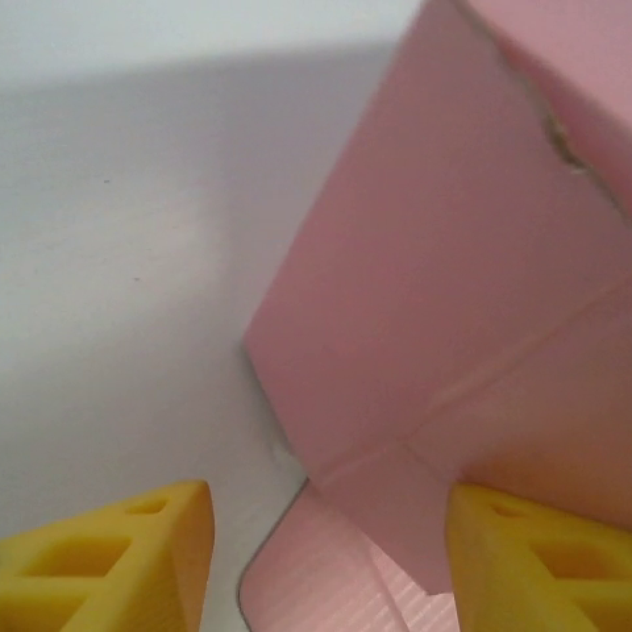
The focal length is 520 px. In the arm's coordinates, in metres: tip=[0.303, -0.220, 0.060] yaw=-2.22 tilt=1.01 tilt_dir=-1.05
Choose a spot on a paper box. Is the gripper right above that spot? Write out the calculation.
Paper box: at (468, 302)
Spot straight below the gripper: (244, 520)
Error right in the picture ≈ -0.003 m
Error up in the picture ≈ 0.024 m
Picture right, in the arm's axes = (cos(yaw), sin(yaw)) = (cos(-2.22), sin(-2.22)) = (-0.605, -0.797)
Picture up, in the arm's axes = (-sin(yaw), cos(yaw)) = (0.797, -0.605)
Move = error right × picture right + error up × picture up = -0.003 × (-0.605, -0.797) + 0.024 × (0.797, -0.605) = (0.021, -0.012) m
New position = tip + move = (0.303, -0.220) + (0.021, -0.012) = (0.324, -0.232) m
Length of the move = √(0.021² + (-0.012)²) = 0.024 m
Lined up (within 0.02 m)? 0.024 ≥ 0.02, so no
